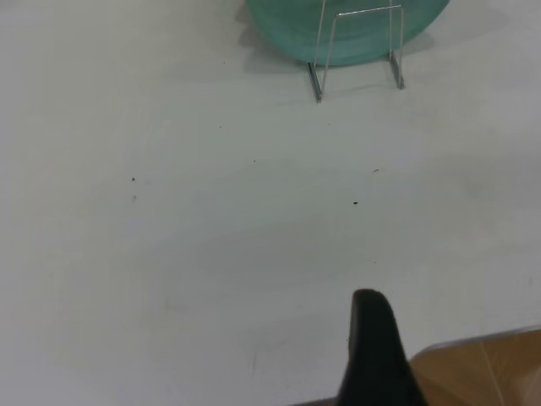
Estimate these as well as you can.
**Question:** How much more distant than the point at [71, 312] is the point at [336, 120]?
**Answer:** Looks like 68 millimeters.

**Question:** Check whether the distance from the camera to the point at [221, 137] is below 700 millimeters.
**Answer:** Yes.

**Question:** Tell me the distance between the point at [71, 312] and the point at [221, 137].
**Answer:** Roughly 211 millimeters.

